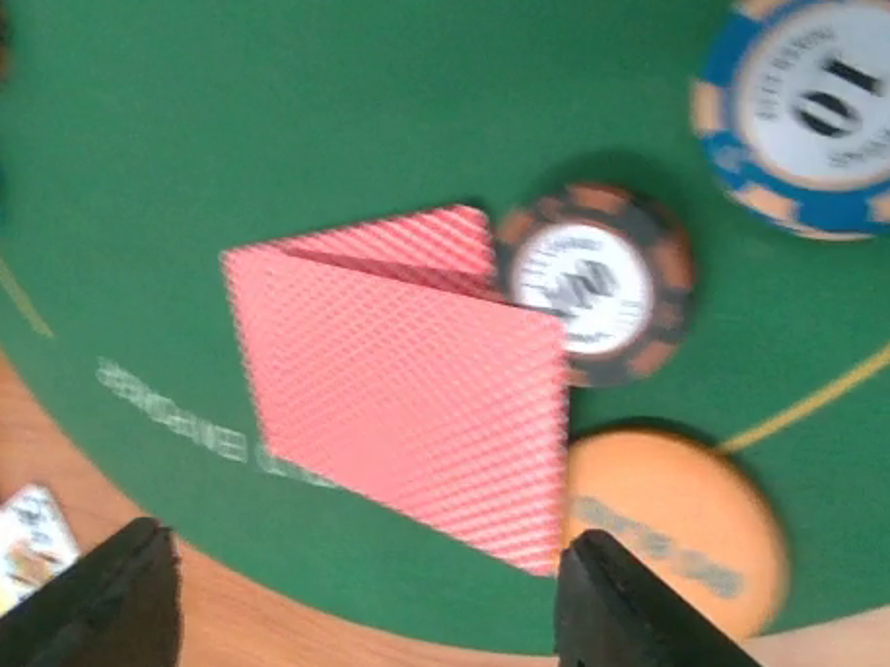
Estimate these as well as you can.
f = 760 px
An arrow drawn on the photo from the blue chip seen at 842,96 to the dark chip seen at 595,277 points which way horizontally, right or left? Left
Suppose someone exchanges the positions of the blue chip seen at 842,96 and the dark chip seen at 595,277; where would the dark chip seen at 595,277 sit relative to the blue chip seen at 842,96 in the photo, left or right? Right
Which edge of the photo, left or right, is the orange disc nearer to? Right
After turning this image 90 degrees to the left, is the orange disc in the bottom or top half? Top
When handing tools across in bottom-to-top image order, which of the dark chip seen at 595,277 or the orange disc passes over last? The dark chip
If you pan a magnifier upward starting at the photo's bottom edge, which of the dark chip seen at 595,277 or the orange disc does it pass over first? The orange disc
